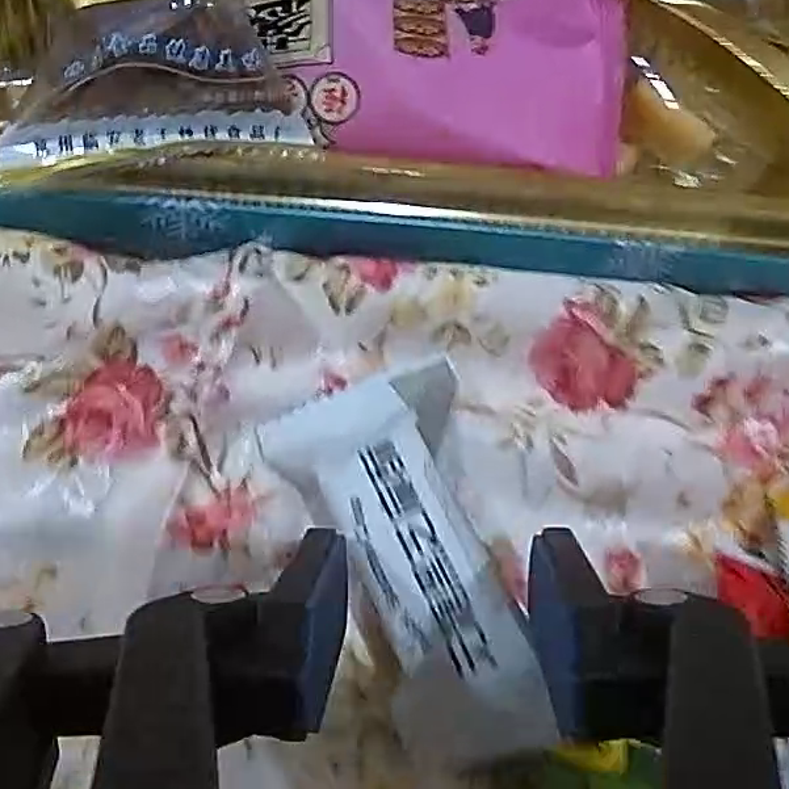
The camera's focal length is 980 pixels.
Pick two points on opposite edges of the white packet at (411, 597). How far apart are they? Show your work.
Real size: about 7.8 cm
Edges: (350, 388), (460, 764)
Size in pixels = sqrt((460 - 350)^2 + (764 - 388)^2) = 392 px
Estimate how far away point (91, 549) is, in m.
0.182
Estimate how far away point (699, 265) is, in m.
0.218
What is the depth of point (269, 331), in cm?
19.9
